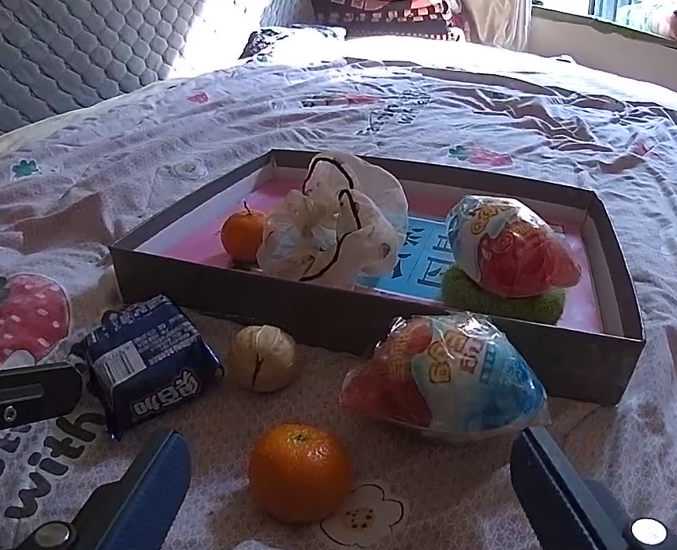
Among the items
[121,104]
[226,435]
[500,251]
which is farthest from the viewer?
[121,104]

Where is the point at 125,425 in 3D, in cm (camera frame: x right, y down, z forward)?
(-9.6, 6.6, 19.6)

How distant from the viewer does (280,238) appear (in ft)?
0.921

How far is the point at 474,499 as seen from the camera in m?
0.159

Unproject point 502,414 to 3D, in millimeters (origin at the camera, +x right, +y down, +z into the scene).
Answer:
(59, 50, 162)

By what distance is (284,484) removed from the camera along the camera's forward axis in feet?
0.521

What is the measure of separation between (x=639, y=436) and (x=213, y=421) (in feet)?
0.639

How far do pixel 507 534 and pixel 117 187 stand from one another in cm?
40.2

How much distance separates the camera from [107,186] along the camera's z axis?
437mm

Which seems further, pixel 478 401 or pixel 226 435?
pixel 226 435

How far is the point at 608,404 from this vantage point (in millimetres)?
205

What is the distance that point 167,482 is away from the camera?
97 mm

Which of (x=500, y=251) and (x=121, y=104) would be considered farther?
(x=121, y=104)

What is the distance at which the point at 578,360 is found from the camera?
0.654 ft

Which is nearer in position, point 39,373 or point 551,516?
point 551,516

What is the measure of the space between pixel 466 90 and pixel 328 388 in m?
0.699

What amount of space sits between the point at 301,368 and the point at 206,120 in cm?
47.8

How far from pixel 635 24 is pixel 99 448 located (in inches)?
146.11

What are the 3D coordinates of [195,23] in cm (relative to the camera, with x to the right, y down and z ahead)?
(-38.1, -66.9, 111.9)

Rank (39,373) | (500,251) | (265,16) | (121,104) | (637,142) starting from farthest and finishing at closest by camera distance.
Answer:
1. (265,16)
2. (121,104)
3. (637,142)
4. (500,251)
5. (39,373)

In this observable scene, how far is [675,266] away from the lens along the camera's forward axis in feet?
1.053

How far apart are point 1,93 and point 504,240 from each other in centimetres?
82.7

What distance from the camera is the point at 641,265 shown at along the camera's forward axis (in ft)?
1.043
